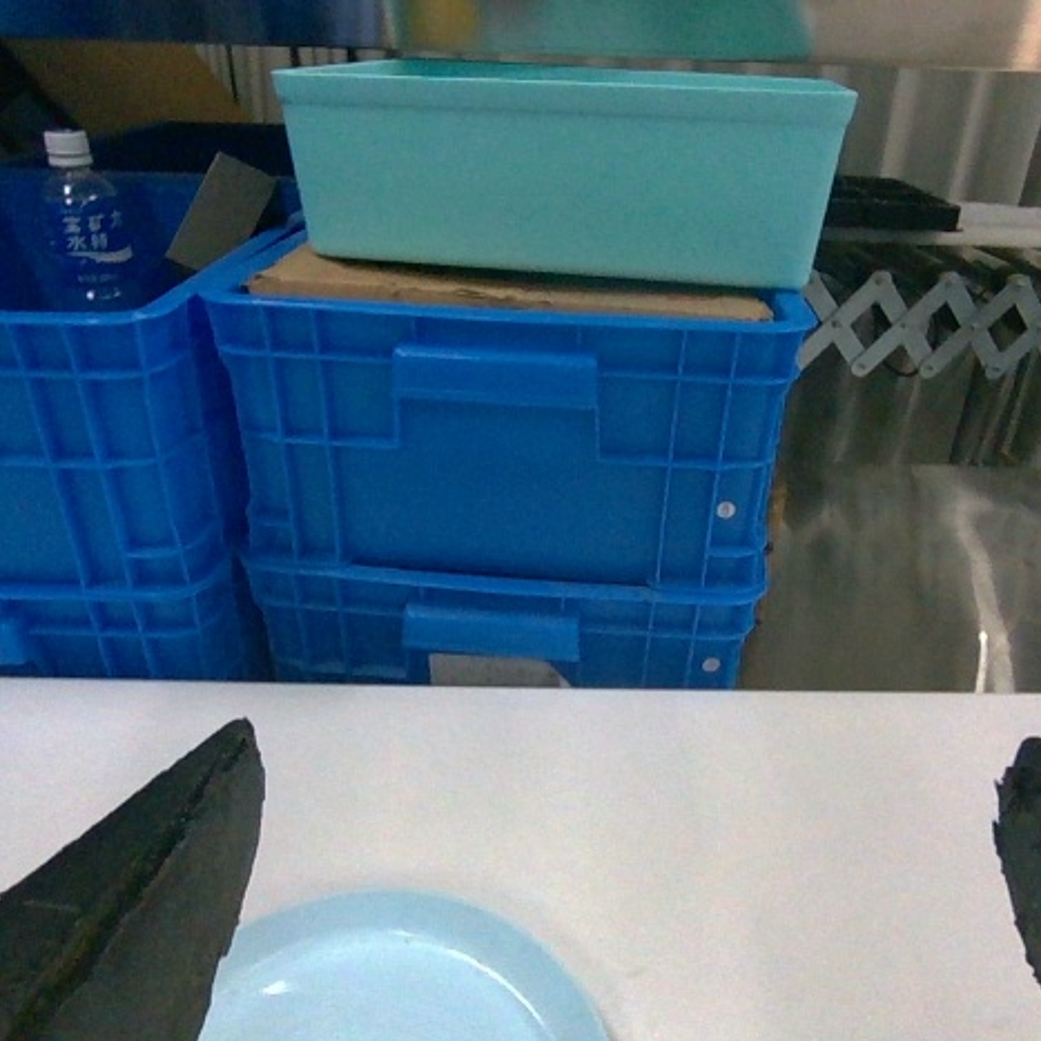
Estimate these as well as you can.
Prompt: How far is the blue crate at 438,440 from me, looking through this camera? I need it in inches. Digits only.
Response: 19.0

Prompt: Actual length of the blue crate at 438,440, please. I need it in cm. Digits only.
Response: 28.9

